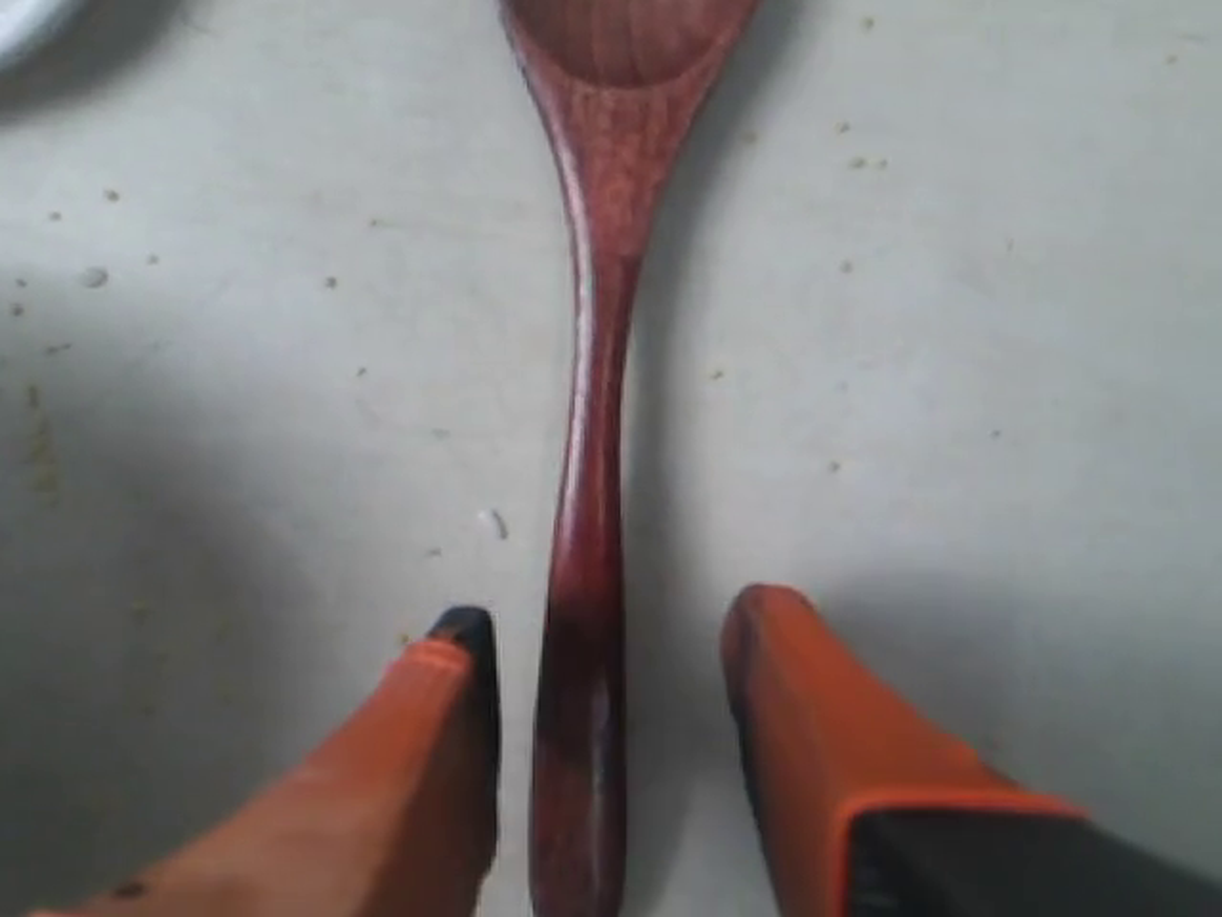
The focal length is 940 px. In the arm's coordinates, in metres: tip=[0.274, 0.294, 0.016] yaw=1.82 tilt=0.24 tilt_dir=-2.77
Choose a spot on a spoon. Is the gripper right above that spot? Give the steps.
Spoon: at (621, 71)
Where the gripper would land: (621, 637)
Offset right in the image ≈ -0.002 m
Offset up in the image ≈ 0.080 m
Image right, in the arm's axes = (cos(yaw), sin(yaw)) = (cos(1.82), sin(1.82)) = (-0.247, 0.969)
Image up, in the arm's axes = (-sin(yaw), cos(yaw)) = (-0.969, -0.247)
Move = offset right × image right + offset up × image up = -0.002 × (-0.247, 0.969) + 0.080 × (-0.969, -0.247) = (-0.077, -0.022) m
New position = tip + move = (0.274, 0.294) + (-0.077, -0.022) = (0.197, 0.272) m
Distance to move = √((-0.077)² + (-0.022)²) = 0.080 m
Lined up (within 0.02 m)? 0.080 ≥ 0.02, so no
